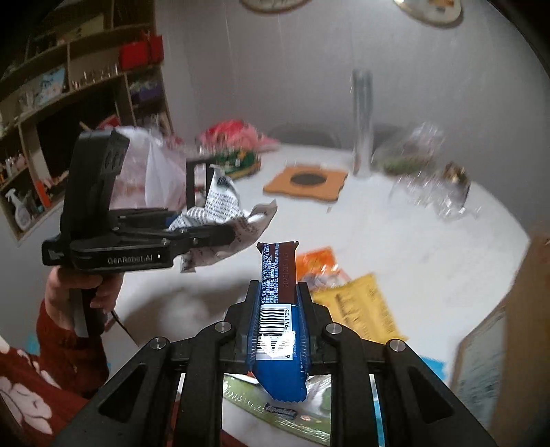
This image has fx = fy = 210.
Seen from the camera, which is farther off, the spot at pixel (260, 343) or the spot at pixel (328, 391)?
The spot at pixel (328, 391)

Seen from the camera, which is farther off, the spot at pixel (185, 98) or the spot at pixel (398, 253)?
The spot at pixel (185, 98)

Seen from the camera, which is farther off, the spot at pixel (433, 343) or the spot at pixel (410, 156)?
The spot at pixel (410, 156)

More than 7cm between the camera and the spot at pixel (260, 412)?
Yep

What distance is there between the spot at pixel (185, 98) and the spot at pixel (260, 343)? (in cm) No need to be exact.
Approx. 178cm

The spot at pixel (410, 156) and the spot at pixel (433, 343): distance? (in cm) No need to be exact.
Approx. 44cm

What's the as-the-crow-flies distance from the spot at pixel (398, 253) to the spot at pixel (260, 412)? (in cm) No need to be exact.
Approx. 30cm

